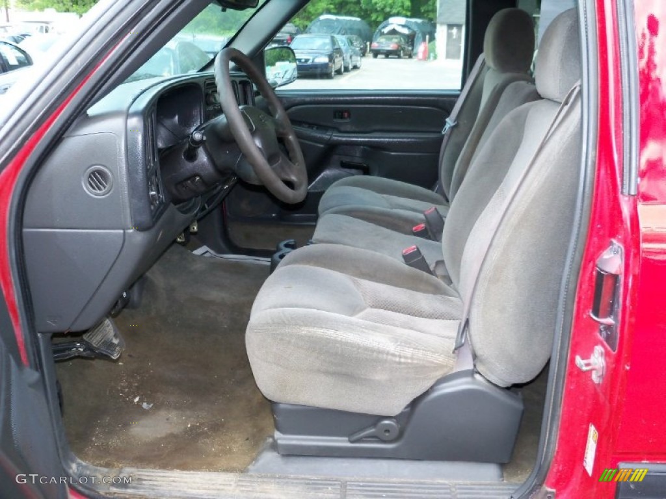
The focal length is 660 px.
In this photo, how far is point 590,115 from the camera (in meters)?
1.14

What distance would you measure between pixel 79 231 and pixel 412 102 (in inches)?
86.3

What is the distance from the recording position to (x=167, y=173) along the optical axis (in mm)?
1915

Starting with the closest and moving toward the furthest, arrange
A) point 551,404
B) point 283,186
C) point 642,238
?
point 642,238, point 551,404, point 283,186

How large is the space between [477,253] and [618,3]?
0.57 metres

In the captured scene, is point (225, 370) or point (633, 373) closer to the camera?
point (633, 373)

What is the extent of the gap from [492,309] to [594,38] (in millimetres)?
557

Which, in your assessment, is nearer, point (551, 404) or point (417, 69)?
point (551, 404)

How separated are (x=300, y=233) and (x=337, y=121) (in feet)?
2.01

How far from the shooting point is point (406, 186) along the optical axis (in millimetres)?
2879

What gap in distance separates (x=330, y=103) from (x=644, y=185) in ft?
7.74

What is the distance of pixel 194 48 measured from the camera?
2646 millimetres

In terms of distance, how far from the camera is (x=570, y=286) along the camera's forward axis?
4.00 feet

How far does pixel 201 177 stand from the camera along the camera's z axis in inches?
76.6

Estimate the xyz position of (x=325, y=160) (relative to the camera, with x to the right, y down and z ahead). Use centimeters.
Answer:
(-4, -45, 336)

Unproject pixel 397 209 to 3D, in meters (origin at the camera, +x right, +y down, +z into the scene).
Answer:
(0.25, -0.16, 2.57)

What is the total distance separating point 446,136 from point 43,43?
1.63 meters

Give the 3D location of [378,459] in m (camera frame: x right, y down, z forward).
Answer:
(0.11, 0.50, 1.58)

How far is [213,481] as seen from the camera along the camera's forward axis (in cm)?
154

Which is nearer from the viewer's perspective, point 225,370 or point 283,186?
point 283,186

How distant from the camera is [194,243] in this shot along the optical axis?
2.92 m

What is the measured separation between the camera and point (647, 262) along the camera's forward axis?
1.10 meters

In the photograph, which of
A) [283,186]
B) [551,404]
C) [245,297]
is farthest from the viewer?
[245,297]
